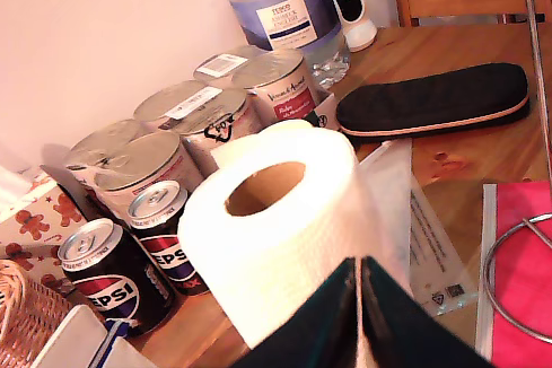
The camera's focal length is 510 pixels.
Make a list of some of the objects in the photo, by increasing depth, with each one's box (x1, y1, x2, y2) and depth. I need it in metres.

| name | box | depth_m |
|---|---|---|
| tin can | [59, 219, 175, 335] | 0.467 |
| tin can | [129, 181, 208, 296] | 0.485 |
| tin can | [95, 131, 202, 224] | 0.565 |
| tin can | [169, 89, 263, 177] | 0.596 |
| tin can | [64, 120, 147, 208] | 0.617 |
| tin can | [233, 49, 321, 125] | 0.643 |
| tin can | [193, 45, 268, 89] | 0.724 |

